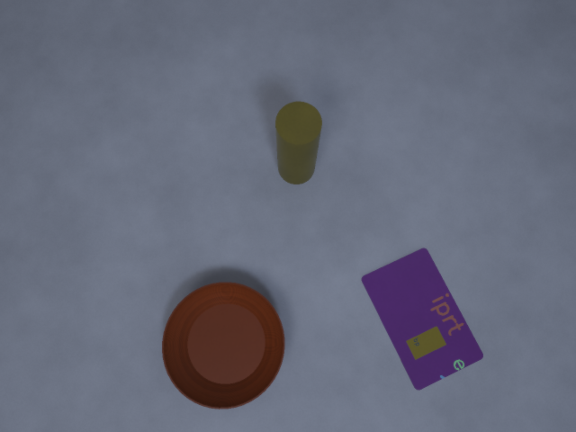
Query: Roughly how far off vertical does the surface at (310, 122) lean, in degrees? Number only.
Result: 90
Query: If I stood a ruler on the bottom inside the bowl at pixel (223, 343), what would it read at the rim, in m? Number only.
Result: 0.015
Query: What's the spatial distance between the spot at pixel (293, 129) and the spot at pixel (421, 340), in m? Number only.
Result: 0.173
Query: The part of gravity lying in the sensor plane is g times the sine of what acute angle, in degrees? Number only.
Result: 14
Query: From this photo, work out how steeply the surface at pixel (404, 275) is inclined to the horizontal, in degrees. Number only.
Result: 0
